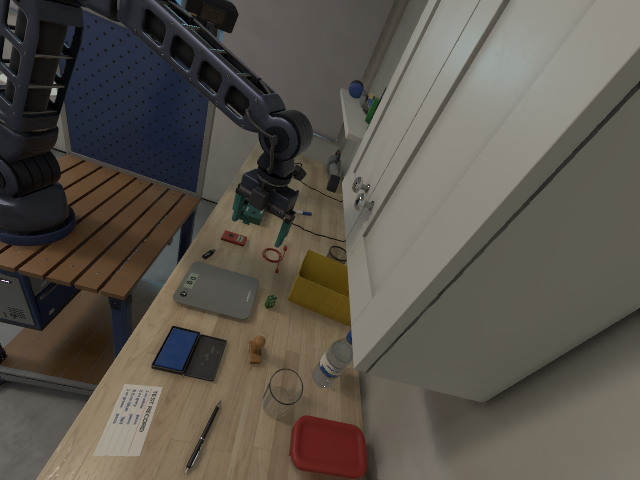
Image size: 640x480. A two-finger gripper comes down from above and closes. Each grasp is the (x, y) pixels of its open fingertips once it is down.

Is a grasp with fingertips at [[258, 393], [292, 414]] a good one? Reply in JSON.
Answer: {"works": true}

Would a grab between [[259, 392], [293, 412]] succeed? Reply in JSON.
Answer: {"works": true}

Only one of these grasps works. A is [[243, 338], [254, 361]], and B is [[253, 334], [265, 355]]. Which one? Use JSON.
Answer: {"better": "B", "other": "slips"}

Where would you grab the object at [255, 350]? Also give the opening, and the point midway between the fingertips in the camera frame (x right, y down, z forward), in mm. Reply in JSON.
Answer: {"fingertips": [[251, 337], [265, 352]], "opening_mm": 55, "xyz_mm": [-162, 276, 744]}

